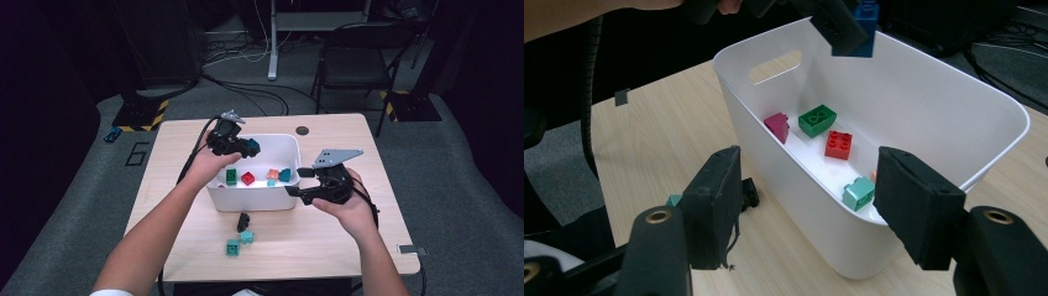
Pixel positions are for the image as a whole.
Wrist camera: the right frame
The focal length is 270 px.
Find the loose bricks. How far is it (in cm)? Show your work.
Position in the image: (836, 144)
Edge pixels: (835, 158), (841, 132)
Apparent size = √((841 - 835)² + (158 - 132)²) = 27 px
Real size ≈ 3.8 cm
Distance from the camera = focal length · real size / apparent size = 270 · 3.8 / 27 = 38.0 cm
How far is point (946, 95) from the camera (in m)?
0.266
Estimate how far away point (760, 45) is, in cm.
32.0
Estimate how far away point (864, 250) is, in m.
0.192
